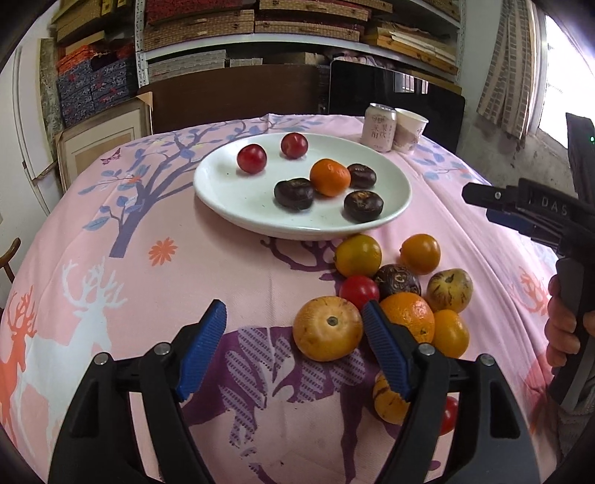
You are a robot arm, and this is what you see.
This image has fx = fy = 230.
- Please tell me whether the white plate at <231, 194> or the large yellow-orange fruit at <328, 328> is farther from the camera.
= white plate
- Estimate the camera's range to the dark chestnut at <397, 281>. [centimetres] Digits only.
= 16.2
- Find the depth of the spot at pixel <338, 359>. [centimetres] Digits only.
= 14.0
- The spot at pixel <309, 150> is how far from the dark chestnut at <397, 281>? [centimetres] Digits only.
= 26.5
